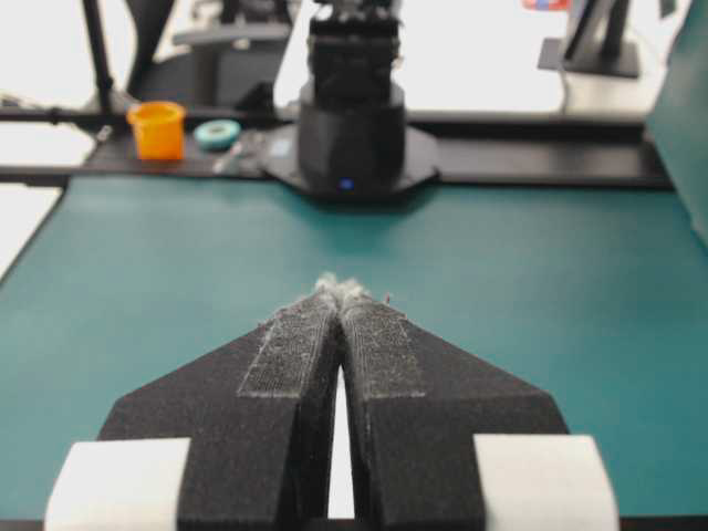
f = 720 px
(1) Tell me the distance between the camera and the orange cup at pixel (157, 129). Use a full sentence.
Solution: Along the camera's viewing axis, the orange cup at pixel (157, 129) is 87.3 centimetres out.
(2) Tell me the distance from the viewpoint to pixel (679, 407). Tell me briefly.
Solution: The camera's distance to pixel (679, 407) comes out to 54.0 centimetres.
(3) Find the depth of pixel (363, 132). Tell me briefly.
Solution: Pixel (363, 132) has a depth from the camera of 79.5 centimetres.
(4) From the camera's point of view, is pixel (274, 293) or pixel (156, 120) farther away? Use a full sentence.
Solution: Looking at pixel (156, 120) and pixel (274, 293), the one further back is pixel (156, 120).
(5) From where this photo was taken, how far away is pixel (693, 332)? Tell me briefly.
Solution: The camera's distance to pixel (693, 332) comes out to 61.9 centimetres.
